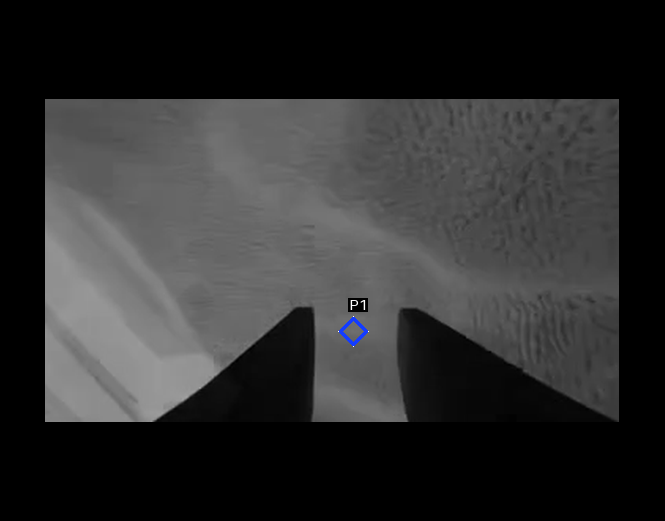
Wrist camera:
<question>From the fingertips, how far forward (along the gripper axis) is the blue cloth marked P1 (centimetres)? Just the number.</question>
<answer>3.9</answer>
